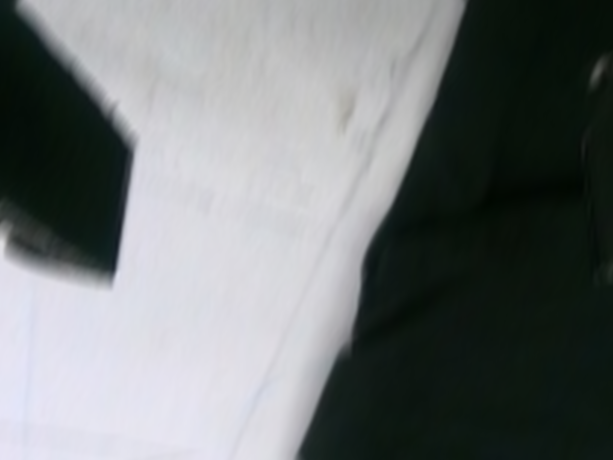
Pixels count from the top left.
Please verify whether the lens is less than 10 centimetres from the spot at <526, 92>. No.
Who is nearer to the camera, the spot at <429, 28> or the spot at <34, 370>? The spot at <429, 28>.
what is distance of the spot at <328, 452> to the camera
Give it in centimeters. 24.1 centimetres.
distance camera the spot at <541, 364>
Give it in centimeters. 20.8 centimetres.
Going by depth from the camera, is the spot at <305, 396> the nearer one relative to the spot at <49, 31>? No.
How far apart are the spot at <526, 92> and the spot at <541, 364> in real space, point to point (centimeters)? 10.2 centimetres.
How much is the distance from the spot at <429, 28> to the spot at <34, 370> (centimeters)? 16.9 centimetres.
